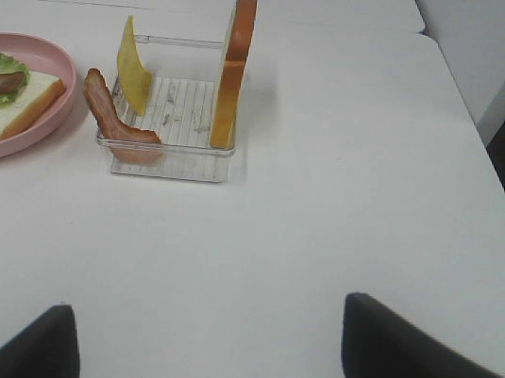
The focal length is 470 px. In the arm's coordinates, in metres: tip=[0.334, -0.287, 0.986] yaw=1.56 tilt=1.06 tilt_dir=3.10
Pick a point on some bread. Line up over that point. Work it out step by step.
Bread: at (5, 122)
Spot straight below the gripper: below the image
Offset right in the image ≈ -0.182 m
Offset up in the image ≈ 0.324 m
Image right, in the arm's axes = (cos(yaw), sin(yaw)) = (cos(1.56), sin(1.56)) = (0.011, 1.000)
Image up, in the arm's axes = (-sin(yaw), cos(yaw)) = (-1.000, 0.011)
Move = offset right · image right + offset up · image up = -0.182 · (0.011, 1.000) + 0.324 · (-1.000, 0.011) = (-0.326, -0.178) m
New position = tip + move = (0.334, -0.287) + (-0.326, -0.178) = (0.008, -0.465) m
Distance to move = √((-0.326)² + (-0.178)²) = 0.371 m
Already lined up (within 0.02 m)? 0.371 ≥ 0.02, so no
